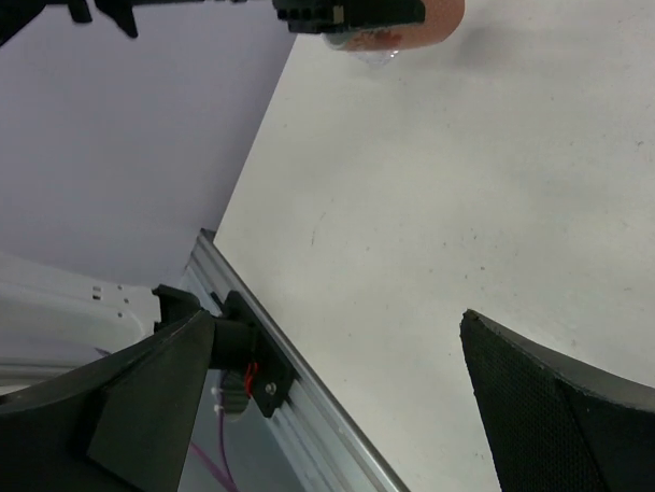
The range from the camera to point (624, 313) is 25 centimeters.
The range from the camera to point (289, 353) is 50 centimeters.
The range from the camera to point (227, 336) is 51 centimeters.
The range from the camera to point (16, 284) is 35 centimeters.
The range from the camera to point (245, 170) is 71 centimeters.
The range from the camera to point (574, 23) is 32 centimeters.
